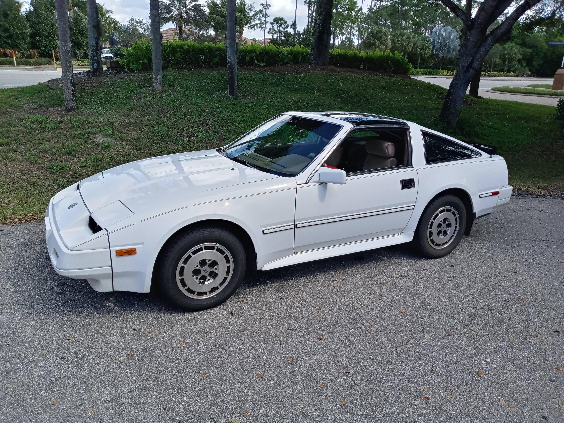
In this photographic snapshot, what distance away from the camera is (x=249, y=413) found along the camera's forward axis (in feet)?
8.58

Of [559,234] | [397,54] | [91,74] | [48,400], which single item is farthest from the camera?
[397,54]

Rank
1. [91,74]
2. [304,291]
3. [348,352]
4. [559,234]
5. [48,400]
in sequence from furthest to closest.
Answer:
[91,74]
[559,234]
[304,291]
[348,352]
[48,400]

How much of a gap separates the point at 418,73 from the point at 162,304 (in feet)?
149

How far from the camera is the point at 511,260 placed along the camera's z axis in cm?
502

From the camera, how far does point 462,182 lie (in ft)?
16.2

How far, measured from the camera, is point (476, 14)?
11055mm

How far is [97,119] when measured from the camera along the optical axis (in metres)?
9.96

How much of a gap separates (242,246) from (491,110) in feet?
44.8

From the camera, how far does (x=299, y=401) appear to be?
2.73 meters

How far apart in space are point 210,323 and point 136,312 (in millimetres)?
627

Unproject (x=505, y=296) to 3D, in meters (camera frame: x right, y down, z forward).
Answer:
(2.09, 0.80, 4.16)

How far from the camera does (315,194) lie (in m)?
4.02

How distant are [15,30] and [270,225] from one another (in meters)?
46.6

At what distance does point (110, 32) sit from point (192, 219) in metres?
67.1

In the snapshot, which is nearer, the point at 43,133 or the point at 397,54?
the point at 43,133

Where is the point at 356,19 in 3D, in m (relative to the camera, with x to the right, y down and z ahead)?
(9.95, -25.44, 59.28)

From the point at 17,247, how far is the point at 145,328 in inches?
90.1

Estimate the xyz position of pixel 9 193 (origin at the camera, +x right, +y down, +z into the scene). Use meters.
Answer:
(-3.99, -0.27, 6.55)

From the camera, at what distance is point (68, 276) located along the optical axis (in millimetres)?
3299

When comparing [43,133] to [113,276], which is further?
[43,133]

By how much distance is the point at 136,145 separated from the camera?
8.98 m

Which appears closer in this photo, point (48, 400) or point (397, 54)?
point (48, 400)
